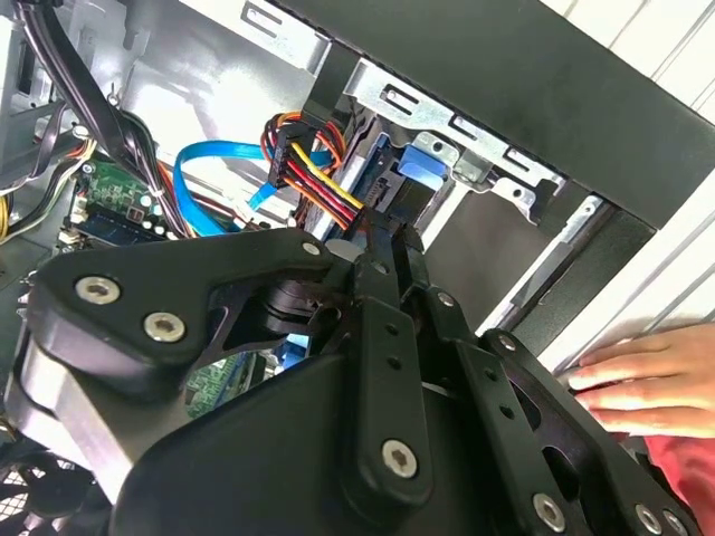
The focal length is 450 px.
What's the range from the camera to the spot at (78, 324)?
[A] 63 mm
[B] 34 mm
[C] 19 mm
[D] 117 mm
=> [A]
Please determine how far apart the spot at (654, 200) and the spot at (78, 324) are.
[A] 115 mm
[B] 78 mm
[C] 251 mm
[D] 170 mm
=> [D]
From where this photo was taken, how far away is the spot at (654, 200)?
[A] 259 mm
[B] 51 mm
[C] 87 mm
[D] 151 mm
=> [D]
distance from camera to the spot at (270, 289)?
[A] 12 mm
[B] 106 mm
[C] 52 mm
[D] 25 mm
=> [B]
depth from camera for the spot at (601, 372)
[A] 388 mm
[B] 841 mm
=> [A]
